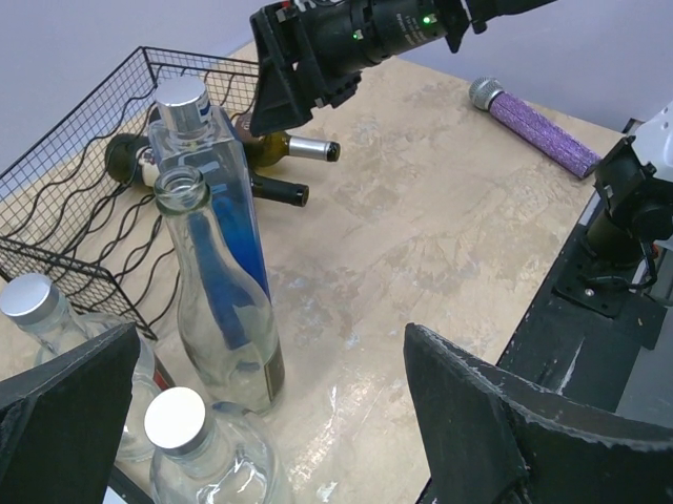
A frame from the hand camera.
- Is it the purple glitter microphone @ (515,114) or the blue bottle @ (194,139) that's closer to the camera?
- The blue bottle
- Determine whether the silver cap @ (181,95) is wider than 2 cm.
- Yes
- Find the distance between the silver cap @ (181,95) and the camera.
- Approx. 28.7 cm
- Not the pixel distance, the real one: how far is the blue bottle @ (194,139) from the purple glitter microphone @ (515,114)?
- Approx. 59.3 cm
